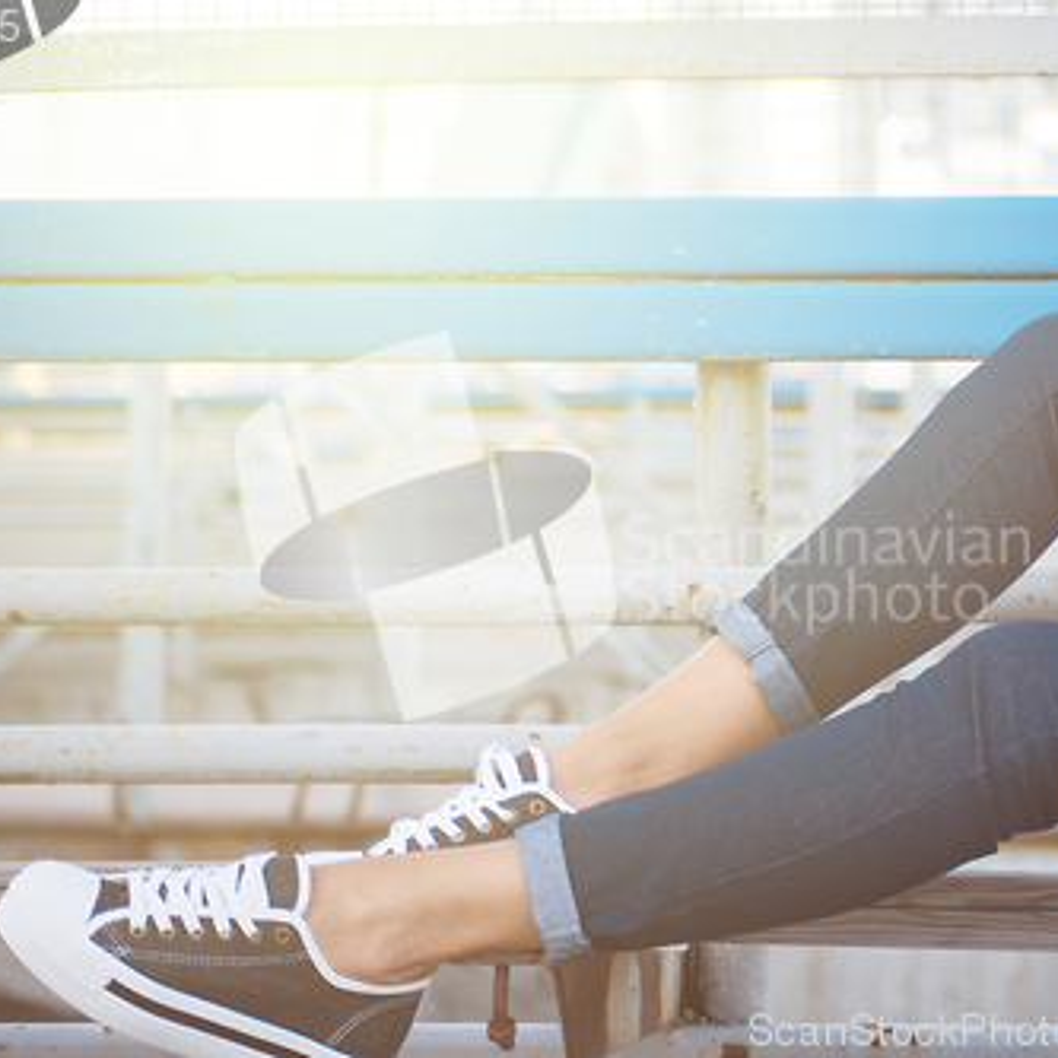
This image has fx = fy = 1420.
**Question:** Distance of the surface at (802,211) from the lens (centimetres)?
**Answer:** About 119.2 centimetres.

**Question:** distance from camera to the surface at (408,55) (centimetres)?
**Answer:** It's roughly 122.3 centimetres from the lens.

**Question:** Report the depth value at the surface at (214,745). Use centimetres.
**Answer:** Somewhere near 117.2 centimetres.

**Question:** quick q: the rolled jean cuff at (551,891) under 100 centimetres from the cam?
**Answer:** Yes.

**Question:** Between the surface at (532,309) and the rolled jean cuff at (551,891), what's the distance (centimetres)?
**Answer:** 53.8 centimetres

